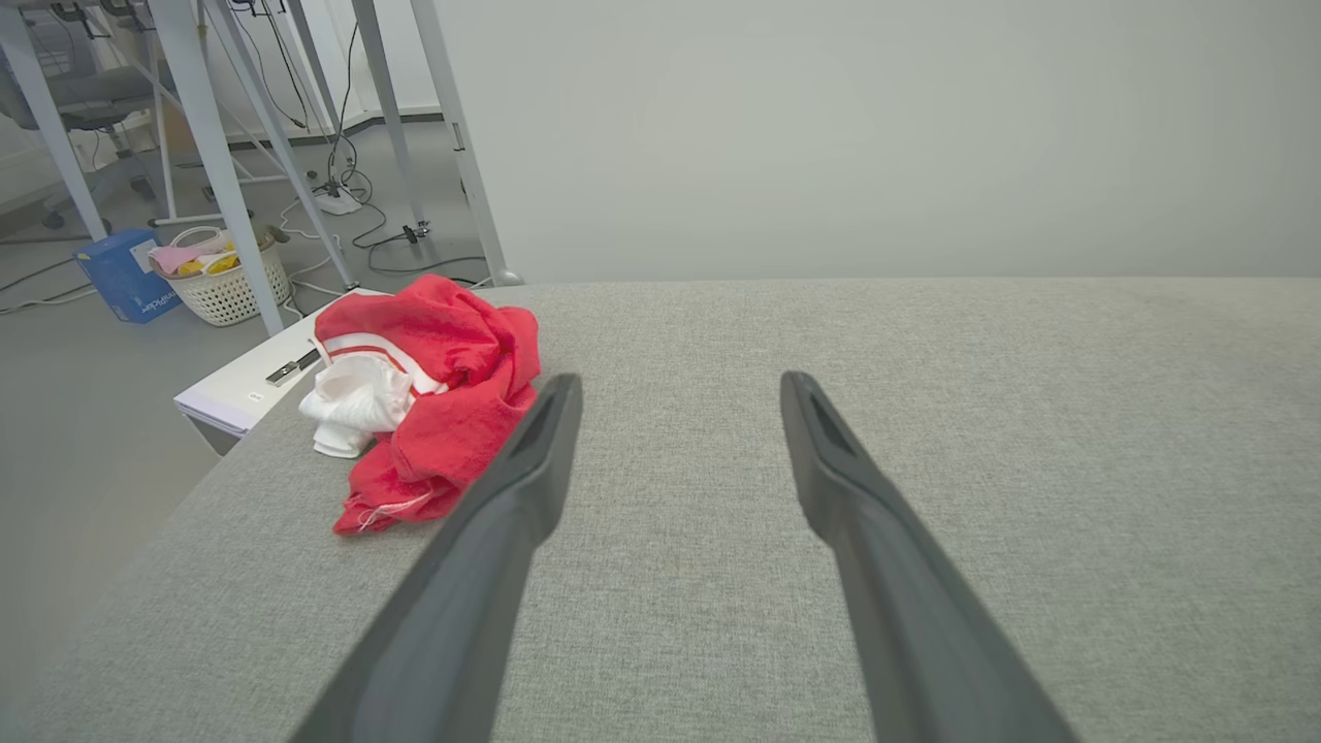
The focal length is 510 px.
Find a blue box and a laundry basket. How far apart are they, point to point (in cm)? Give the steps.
Blue box: pixel (139, 295), depth ~ 119.5 cm
Laundry basket: pixel (218, 297), depth ~ 113.2 cm
Difference across the image ~ 27.0 cm
Depth difference = 119.5 - 113.2 = 6.3 cm
Straight-line distance = sqrt(difference across the image**2 + depth difference**2) = sqrt(27.0**2 + 6.3**2) = 27.7 cm
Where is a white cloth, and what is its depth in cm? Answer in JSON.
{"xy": [359, 400], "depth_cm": 28.0}
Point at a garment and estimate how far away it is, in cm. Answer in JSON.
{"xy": [456, 342], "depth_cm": 26.3}
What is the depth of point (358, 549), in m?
0.256
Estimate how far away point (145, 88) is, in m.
1.701
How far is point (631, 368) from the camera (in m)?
0.349
